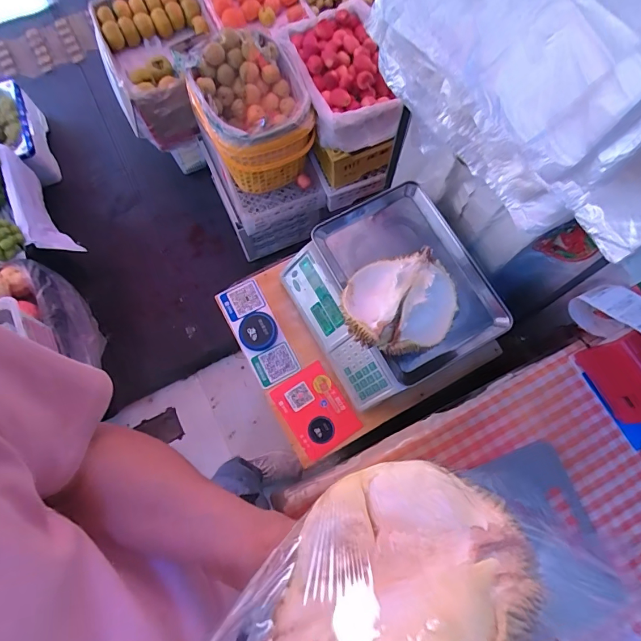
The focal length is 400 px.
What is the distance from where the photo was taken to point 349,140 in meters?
1.106

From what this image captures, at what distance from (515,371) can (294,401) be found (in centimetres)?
40.8

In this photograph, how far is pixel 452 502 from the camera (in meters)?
0.260

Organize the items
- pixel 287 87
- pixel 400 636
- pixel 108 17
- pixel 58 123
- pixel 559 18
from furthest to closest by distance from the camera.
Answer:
pixel 58 123 > pixel 108 17 > pixel 287 87 > pixel 559 18 > pixel 400 636

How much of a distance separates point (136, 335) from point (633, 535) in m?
1.428

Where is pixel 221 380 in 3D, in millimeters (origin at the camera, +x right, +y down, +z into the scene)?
(-365, 223, 1500)

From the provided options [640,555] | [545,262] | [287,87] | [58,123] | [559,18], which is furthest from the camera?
[58,123]

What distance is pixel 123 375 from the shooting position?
1.456 meters

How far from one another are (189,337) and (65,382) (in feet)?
3.852

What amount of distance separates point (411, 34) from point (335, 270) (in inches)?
16.01

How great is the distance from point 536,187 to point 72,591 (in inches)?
22.64

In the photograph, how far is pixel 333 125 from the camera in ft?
3.445

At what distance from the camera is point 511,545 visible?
0.780 ft

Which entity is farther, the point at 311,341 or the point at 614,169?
the point at 311,341

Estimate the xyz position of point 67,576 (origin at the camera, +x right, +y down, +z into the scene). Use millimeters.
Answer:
(-163, 165, 264)

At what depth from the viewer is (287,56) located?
1.127 meters

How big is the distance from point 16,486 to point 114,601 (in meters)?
0.121

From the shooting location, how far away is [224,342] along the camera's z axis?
58.43 inches

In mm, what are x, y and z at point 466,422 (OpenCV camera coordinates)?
(226, 158, 624)

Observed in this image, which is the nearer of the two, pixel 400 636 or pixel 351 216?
pixel 400 636

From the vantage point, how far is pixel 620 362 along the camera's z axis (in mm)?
567

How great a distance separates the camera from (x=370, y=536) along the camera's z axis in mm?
266
